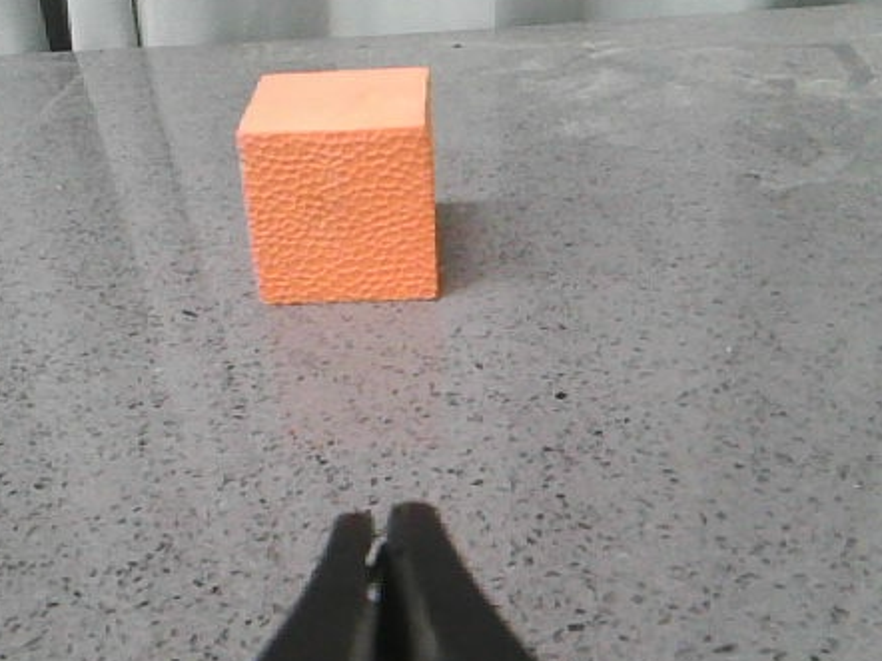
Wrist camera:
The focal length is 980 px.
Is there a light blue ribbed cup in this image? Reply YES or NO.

NO

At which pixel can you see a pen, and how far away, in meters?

No pen in this image

